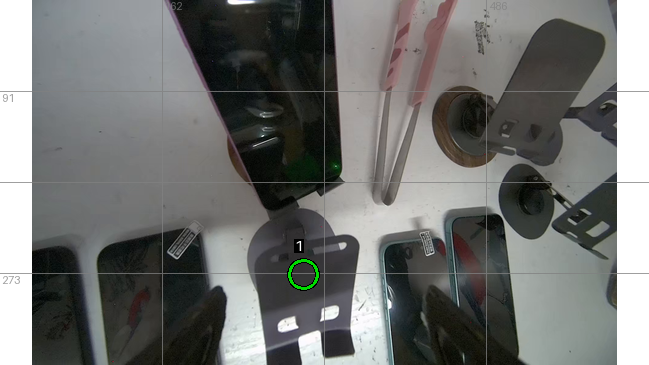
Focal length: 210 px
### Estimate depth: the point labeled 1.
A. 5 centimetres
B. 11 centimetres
B

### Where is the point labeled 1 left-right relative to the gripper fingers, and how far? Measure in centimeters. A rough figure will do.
1 centimetre left

